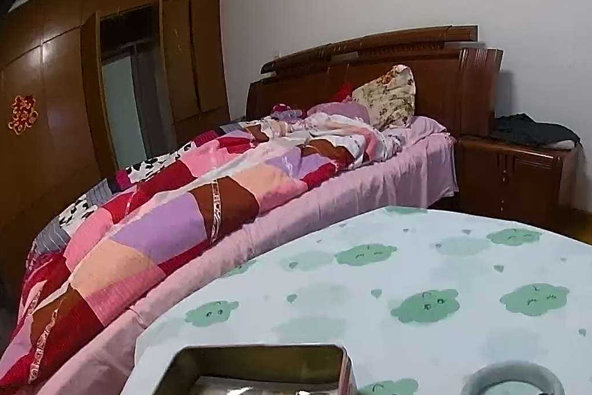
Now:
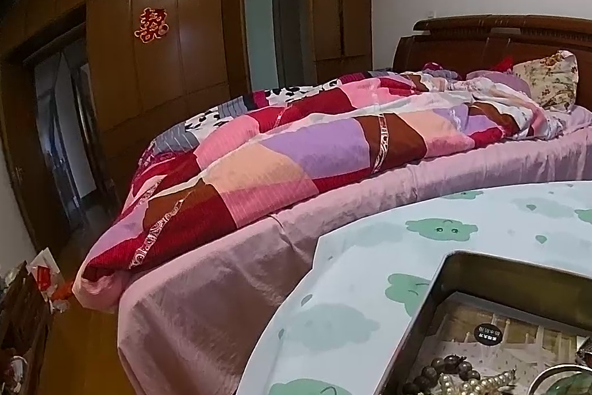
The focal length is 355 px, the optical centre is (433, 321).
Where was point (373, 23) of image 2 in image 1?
[225, 73]
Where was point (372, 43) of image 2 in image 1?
[227, 94]
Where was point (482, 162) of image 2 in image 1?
[315, 203]
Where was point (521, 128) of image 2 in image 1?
[355, 156]
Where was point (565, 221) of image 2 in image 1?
[323, 270]
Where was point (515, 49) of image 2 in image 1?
[354, 73]
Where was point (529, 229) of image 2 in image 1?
[285, 289]
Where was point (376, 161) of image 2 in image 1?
[212, 231]
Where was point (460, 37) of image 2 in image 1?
[303, 72]
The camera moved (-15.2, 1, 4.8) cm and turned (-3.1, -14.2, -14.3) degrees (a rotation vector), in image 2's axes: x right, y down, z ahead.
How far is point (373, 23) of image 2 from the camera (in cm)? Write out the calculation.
Match in image 1: (225, 73)
Lens distortion: too large to triangulate
Depth by eye ~ 256.1 cm
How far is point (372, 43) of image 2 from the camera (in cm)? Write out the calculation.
Match in image 1: (227, 94)
Lens distortion: too large to triangulate
Depth by eye ~ 272.4 cm
